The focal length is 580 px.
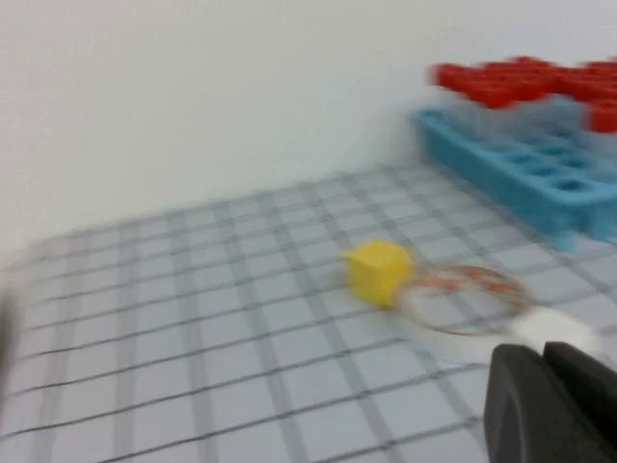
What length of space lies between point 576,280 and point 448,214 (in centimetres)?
14.6

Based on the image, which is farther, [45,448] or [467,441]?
[45,448]

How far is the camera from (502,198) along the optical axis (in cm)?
54.3

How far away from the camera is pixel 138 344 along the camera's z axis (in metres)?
0.42

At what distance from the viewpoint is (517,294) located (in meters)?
0.41

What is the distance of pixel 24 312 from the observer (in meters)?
0.48

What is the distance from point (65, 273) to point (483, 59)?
0.50 m

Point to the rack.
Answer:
(511, 169)

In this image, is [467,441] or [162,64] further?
[162,64]

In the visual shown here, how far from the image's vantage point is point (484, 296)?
0.42 m

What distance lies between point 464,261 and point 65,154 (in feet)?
1.29

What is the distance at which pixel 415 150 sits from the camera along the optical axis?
0.69m

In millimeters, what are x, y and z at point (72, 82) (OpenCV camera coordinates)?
(-224, -146, 557)

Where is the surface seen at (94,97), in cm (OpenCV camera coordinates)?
(-20.7, -13.4, 56.8)

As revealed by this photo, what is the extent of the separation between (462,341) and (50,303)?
0.34 metres

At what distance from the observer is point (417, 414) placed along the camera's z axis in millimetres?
333

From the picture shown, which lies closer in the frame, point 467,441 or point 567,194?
point 467,441

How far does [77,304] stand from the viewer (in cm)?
48.3
